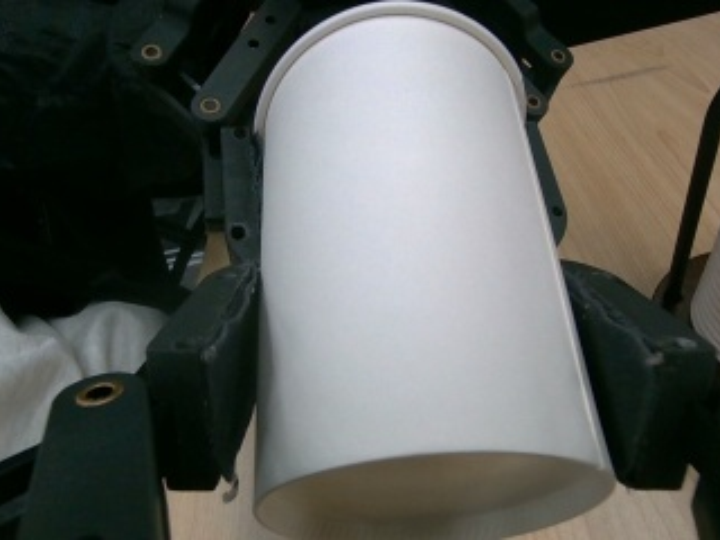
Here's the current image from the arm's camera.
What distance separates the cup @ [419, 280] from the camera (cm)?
approximately 6.8 centimetres
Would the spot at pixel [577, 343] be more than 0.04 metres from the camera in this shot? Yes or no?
yes
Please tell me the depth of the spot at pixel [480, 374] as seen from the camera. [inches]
approximately 2.5 inches
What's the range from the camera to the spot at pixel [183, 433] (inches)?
approximately 2.6 inches
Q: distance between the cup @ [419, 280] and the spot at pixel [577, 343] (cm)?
approximately 2.7 centimetres
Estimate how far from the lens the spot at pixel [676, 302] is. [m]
approximately 0.239 metres
